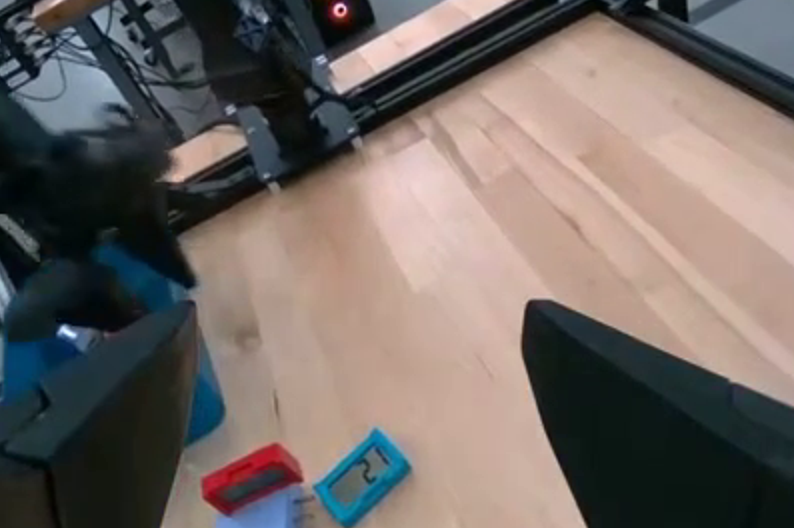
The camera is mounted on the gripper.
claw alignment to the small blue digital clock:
3 cm right / 27 cm down
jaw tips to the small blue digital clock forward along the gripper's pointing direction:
27 cm
